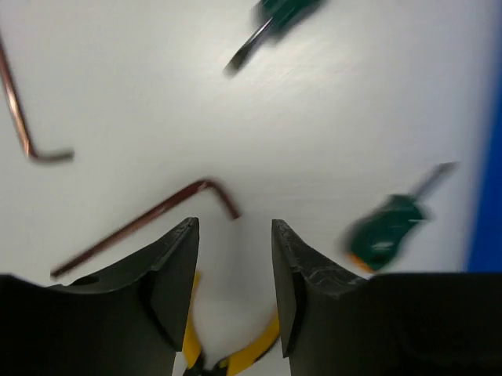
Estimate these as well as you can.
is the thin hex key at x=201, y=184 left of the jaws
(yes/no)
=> Yes.
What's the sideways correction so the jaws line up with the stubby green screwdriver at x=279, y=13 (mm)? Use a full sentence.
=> The sideways correction needed to align the end effector with the stubby green screwdriver at x=279, y=13 is 25 millimeters right.
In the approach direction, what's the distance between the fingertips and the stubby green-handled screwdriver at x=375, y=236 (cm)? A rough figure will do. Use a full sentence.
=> In the pointing direction, the distance still to close between the jaws and the stubby green-handled screwdriver at x=375, y=236 is 2 centimeters.
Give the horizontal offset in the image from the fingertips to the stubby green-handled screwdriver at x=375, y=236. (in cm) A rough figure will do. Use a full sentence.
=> Taken left-right from the claw, the stubby green-handled screwdriver at x=375, y=236 is located 9 centimeters right.
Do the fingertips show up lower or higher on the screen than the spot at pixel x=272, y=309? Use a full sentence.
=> In the 2D image, the fingertips appear higher than the spot at pixel x=272, y=309.
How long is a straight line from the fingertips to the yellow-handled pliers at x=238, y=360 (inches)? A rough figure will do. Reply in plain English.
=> Straight-line range from the fingertips to the yellow-handled pliers at x=238, y=360: 6 inches.
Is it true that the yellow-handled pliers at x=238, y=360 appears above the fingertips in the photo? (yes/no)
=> No.
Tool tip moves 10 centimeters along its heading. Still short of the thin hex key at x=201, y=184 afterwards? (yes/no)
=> No.
